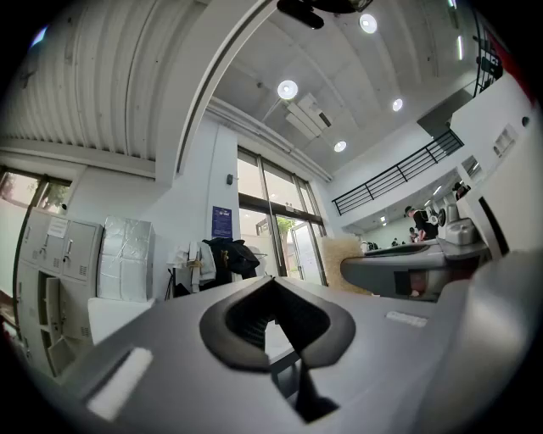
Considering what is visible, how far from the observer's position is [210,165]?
2.089m

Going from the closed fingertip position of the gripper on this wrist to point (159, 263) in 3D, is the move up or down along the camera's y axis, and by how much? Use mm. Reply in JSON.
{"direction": "down", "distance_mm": 467}

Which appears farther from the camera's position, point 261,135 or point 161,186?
point 261,135

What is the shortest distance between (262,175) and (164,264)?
121.57 inches

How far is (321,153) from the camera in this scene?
4945 mm

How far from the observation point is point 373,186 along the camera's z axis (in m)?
4.533

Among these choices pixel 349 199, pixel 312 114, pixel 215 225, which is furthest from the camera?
pixel 349 199

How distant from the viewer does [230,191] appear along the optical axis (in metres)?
2.123

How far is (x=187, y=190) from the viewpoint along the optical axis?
1638 millimetres

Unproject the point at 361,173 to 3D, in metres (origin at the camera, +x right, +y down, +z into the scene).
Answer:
(4.143, -1.896, 5.000)

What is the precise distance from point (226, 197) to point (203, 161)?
797 millimetres

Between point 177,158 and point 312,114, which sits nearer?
point 177,158

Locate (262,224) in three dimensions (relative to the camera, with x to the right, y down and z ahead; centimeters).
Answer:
(-18.7, 22.7, 300.3)

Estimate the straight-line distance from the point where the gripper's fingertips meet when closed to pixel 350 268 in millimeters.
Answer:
73

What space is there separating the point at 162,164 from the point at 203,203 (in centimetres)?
74.9

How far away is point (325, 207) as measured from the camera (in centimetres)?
493.2

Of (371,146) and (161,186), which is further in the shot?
(371,146)

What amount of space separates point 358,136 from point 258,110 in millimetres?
4253

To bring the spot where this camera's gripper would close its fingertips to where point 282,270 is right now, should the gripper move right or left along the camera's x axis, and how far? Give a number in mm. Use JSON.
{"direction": "right", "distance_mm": 246}

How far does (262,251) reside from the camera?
8.204ft

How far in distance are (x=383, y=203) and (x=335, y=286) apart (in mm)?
6078

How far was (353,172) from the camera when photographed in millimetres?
5291

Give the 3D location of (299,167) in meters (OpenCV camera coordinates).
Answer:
(1.139, -1.889, 4.865)

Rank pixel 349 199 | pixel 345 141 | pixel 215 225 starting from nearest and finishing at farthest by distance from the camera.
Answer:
pixel 215 225 < pixel 345 141 < pixel 349 199

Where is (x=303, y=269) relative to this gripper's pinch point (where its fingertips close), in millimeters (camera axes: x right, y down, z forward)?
(1071, 1745, 3839)

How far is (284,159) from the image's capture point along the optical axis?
14.378 feet

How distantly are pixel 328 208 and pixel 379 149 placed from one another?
376.8 centimetres
